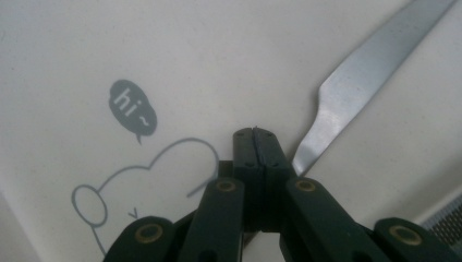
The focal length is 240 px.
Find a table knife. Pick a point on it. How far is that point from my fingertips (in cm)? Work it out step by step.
Where the fingertips would meet: pixel (249, 144), depth ≈ 11.2 cm
Table knife: pixel (372, 71), depth ≈ 11.4 cm
Forward = object depth - fingertip depth = 11.4 - 11.2 = 0.2 cm
Right of the fingertips ≈ 6.0 cm
Down from the fingertips ≈ -3.5 cm
Total distance = sqrt(forward^2 + right^2 + down^2) = sqrt(0.2^2 + 6.0^2 + (-3.5)^2) = 6.9 cm
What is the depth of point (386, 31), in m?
0.12
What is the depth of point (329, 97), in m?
0.11
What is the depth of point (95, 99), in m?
0.12
